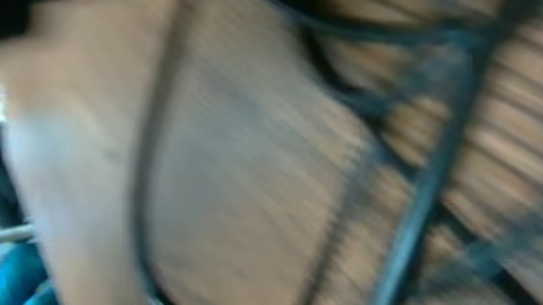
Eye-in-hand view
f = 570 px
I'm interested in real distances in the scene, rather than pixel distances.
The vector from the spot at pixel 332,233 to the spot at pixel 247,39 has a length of 6.8 cm.
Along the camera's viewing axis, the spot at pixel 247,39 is 18.3 cm out.
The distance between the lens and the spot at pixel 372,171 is 14.1 cm.
